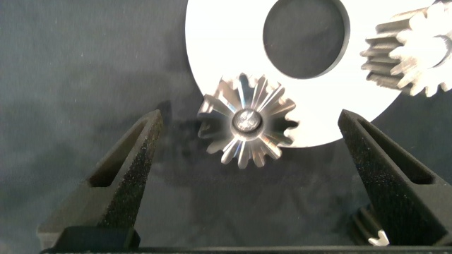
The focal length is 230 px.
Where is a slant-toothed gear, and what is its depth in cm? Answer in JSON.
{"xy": [242, 113], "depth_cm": 11.0}
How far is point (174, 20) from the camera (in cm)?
13.4
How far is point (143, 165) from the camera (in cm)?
9.7
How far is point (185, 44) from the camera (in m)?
0.14
